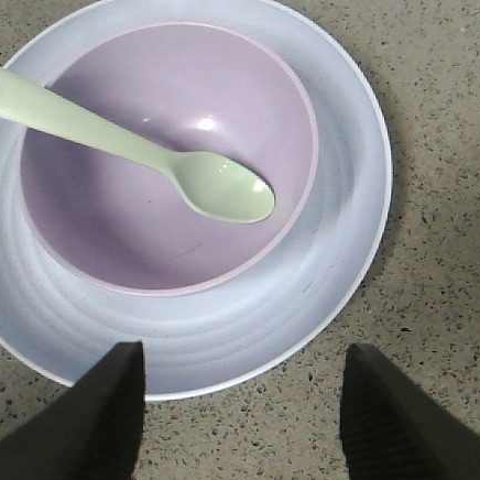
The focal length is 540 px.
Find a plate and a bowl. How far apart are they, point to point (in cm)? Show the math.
Plate: at (209, 340), depth ≈ 24.5 cm
Bowl: at (189, 85), depth ≈ 28.5 cm
Difference in the image plane ≈ 12.8 cm
Depth difference = 28.5 - 24.5 = 4.0 cm
Straight-line distance = √(difference in the image plane² + depth difference²) = √(12.8² + 4.0²) = 13.4 cm
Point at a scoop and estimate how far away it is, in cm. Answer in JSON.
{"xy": [221, 189], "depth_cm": 27.1}
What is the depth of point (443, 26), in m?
0.311
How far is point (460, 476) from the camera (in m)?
0.070
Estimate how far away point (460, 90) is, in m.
0.295
